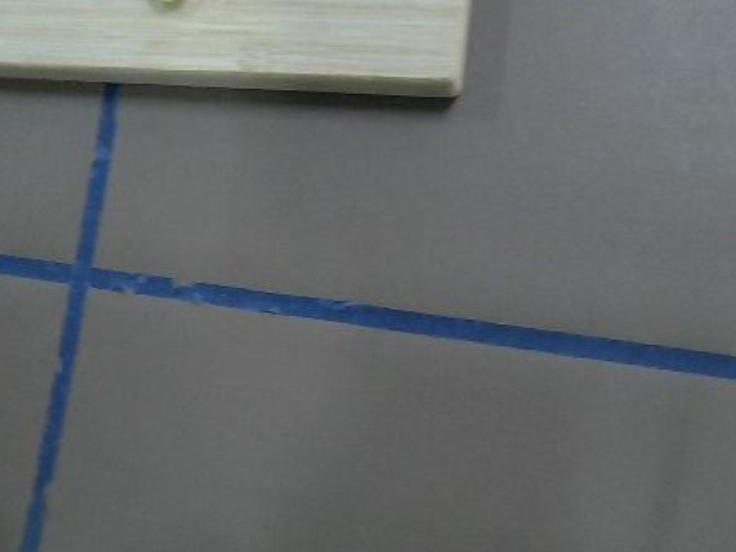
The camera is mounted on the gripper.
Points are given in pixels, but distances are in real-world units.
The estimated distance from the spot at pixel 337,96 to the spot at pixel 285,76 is 1.0 inches.
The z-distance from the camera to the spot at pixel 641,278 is 12.7 inches.
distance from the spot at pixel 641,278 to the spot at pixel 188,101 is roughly 8.7 inches
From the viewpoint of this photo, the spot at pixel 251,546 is 13.0 inches away.
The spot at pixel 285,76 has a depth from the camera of 13.8 inches.
